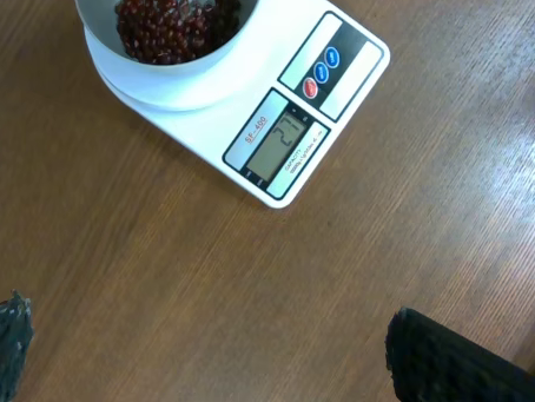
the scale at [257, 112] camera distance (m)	0.288
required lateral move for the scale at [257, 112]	right
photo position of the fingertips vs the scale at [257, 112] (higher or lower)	lower
